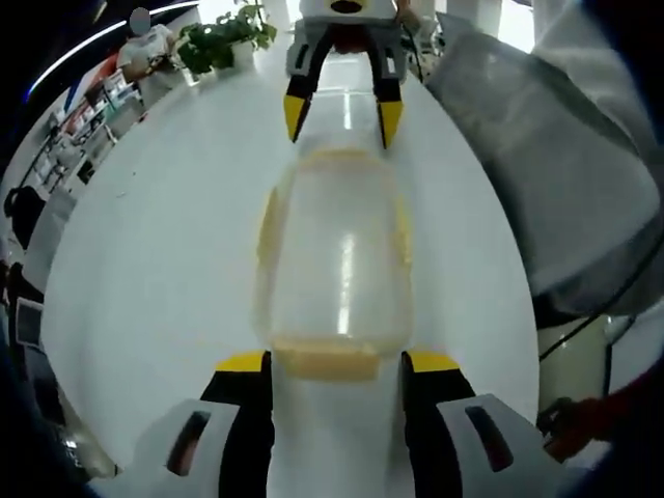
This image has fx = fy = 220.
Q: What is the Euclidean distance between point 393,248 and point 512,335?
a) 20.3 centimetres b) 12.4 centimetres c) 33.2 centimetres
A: b)
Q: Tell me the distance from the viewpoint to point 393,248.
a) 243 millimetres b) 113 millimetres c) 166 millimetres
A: c)
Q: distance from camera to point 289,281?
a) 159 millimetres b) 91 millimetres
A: a)
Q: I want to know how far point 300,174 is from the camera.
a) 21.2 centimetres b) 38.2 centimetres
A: a)
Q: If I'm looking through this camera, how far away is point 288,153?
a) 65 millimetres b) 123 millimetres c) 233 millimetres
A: c)
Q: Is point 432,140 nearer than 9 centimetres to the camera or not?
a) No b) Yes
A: a)
